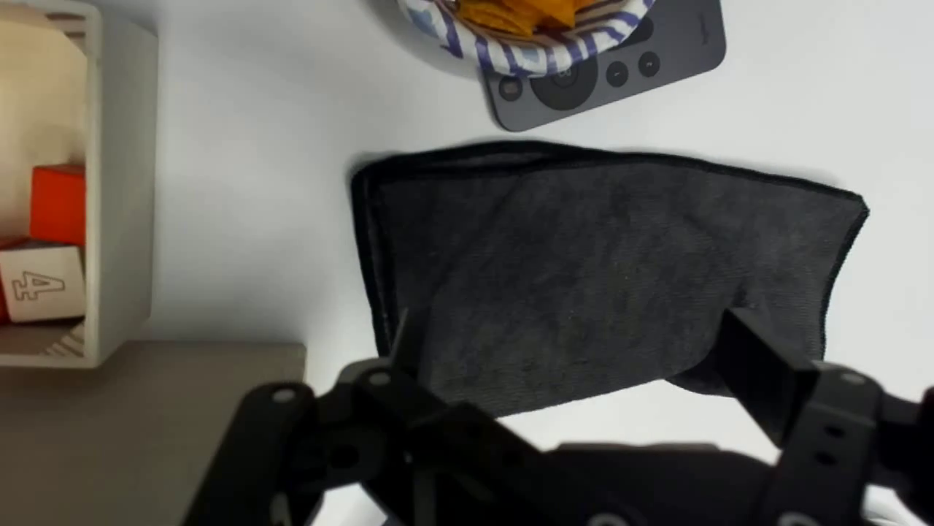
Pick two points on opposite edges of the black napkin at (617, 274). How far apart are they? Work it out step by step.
Actual span ~ 14.0 cm
Opposite edges: (605, 151), (628, 386)
Apparent span = sqrt((628 - 605)**2 + (386 - 151)**2) = 236 px
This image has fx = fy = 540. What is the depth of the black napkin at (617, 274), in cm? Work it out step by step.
Depth = focal length * actual span / apparent span = 540 * 14.0 / 236 = 32.0 cm
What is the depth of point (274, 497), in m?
0.082
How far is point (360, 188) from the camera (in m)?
0.273
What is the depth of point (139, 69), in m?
0.220
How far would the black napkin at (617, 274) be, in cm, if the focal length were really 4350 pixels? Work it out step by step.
Depth = focal length * actual span / apparent span = 4350 * 14.0 / 236 = 258.1 cm
